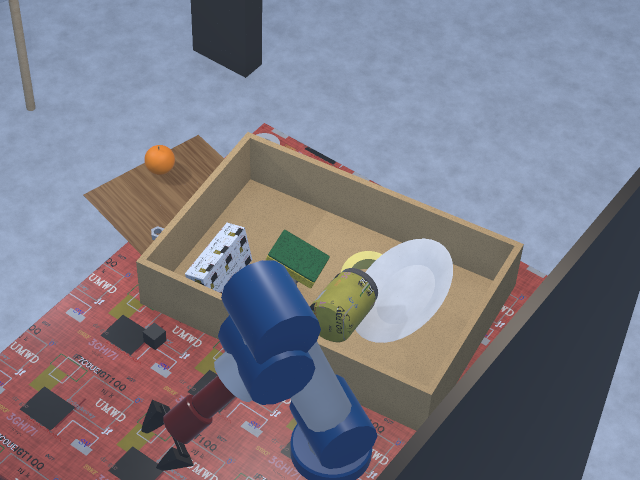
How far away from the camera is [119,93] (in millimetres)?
4347

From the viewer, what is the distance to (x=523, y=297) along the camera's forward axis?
271.0cm

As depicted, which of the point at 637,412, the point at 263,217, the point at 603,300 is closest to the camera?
the point at 603,300

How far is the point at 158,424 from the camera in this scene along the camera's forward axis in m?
2.221

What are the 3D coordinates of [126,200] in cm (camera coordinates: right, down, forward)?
(-39.1, -8.0, 284.9)

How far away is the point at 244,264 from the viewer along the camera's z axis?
106.90 inches

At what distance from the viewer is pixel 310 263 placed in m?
2.657

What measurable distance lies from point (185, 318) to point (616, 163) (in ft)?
6.499

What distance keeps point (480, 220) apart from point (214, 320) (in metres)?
1.603

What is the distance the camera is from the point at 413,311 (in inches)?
99.09

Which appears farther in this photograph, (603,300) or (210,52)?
(210,52)

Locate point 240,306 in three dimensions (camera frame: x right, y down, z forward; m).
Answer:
(-0.116, 0.097, 2.061)

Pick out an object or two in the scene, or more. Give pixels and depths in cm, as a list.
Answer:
- sponge [298, 258]: 265.5 cm
- box [221, 258]: 263.3 cm

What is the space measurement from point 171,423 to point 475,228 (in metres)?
0.786

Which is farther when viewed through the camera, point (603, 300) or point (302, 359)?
point (603, 300)

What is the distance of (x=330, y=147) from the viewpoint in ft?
13.829

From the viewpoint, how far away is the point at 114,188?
9.419 ft

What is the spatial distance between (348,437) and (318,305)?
0.264m
